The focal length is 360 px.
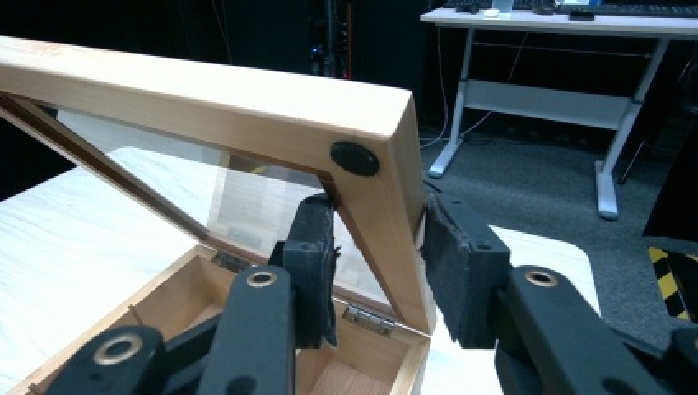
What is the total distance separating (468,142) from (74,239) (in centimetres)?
201.3

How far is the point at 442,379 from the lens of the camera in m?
0.306

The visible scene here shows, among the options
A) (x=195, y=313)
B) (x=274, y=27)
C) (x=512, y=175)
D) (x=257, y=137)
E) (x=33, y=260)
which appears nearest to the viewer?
(x=257, y=137)

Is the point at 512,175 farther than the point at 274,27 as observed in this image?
Yes

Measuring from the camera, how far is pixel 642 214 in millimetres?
1521

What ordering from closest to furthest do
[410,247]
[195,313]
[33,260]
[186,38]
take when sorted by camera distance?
[410,247], [195,313], [33,260], [186,38]

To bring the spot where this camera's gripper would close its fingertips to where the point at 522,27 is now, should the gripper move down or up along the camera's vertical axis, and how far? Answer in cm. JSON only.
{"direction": "up", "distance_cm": 62.6}

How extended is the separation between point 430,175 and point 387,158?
1.788 m

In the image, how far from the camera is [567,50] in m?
1.577

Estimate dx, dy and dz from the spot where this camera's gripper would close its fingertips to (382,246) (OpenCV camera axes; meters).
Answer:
(0.002, 0.009, 0.005)

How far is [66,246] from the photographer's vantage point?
45.4 cm

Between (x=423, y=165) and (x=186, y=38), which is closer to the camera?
(x=186, y=38)

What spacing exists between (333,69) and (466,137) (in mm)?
894

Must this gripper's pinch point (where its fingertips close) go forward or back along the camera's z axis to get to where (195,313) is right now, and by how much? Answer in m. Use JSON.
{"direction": "forward", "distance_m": 0.227}

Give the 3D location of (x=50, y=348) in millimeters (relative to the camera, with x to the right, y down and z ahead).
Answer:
(-281, 142, 335)

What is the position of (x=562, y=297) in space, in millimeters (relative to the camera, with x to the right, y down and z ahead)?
(38, 18, 63)

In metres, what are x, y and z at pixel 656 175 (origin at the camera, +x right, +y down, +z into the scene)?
(1.551, -0.110, 1.790)

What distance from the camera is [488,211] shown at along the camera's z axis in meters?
1.565

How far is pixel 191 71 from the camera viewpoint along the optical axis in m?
0.091

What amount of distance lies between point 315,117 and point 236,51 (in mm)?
1750

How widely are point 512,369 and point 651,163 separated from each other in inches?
95.04

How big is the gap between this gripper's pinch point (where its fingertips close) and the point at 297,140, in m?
0.043

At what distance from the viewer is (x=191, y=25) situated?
146.8 centimetres

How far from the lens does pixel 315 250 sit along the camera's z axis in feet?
0.237

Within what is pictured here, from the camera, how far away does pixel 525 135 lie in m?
2.146

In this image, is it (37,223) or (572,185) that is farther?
(572,185)

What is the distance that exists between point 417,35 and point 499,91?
0.514 meters
